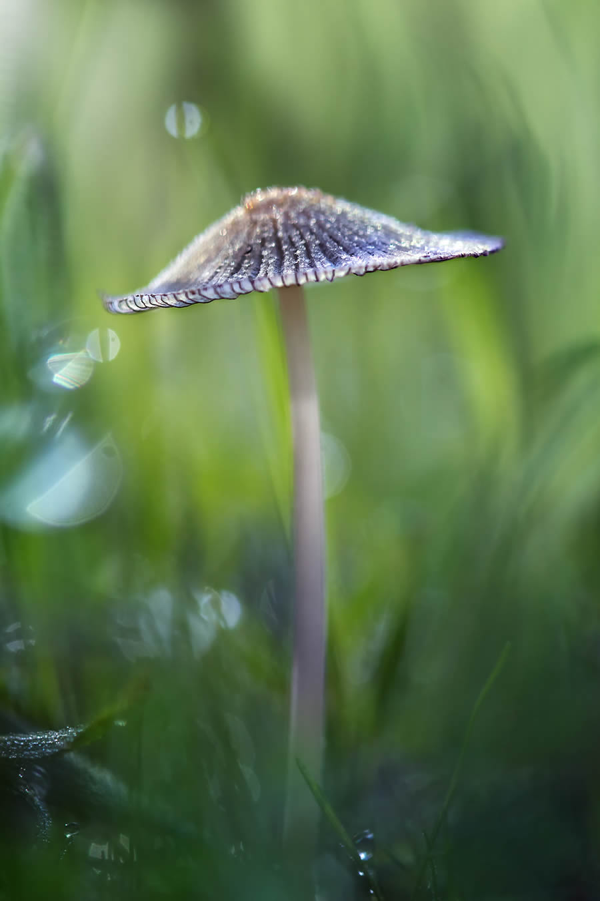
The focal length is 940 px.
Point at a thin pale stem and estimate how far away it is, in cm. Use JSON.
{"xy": [306, 578], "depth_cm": 5.8}
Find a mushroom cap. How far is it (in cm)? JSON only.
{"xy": [293, 249], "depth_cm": 5.7}
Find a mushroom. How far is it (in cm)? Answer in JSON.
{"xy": [289, 264], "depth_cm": 5.5}
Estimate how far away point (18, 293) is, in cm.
7.1
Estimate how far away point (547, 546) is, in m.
0.076
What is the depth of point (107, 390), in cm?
7.9
